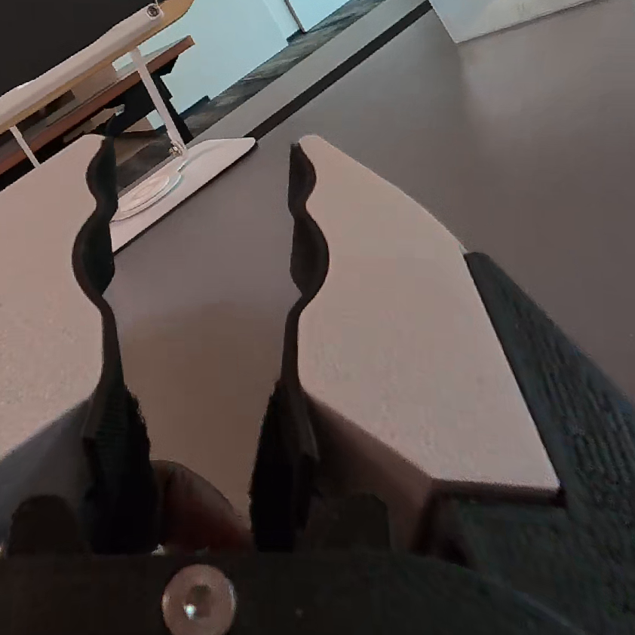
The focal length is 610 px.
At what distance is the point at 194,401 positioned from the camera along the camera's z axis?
11.52 inches

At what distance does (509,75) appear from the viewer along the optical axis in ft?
1.364

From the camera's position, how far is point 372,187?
10.8cm

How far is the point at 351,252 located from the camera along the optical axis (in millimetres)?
95

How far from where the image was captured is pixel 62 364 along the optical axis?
0.073 metres

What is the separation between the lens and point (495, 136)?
0.355 meters

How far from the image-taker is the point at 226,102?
14.732 feet

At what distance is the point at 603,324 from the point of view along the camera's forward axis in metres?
0.222

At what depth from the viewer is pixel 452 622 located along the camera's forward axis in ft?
0.188
